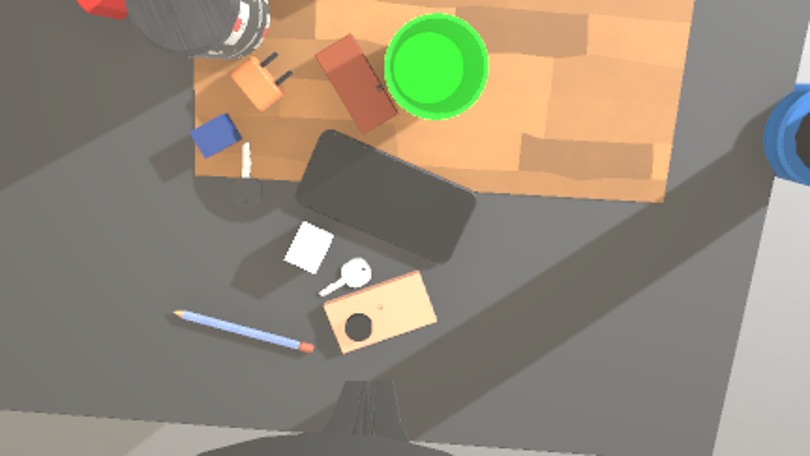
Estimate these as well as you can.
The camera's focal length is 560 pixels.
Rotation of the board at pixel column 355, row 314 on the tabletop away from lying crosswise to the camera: 20 deg
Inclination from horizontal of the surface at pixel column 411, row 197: 0 deg
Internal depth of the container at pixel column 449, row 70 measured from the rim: 3.3 in
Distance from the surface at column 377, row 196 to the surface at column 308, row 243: 2.9 in
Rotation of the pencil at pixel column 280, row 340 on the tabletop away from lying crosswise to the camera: 17 deg
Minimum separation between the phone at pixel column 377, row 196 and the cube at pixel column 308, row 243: 0.6 in
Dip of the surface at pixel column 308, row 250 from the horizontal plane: 0 deg
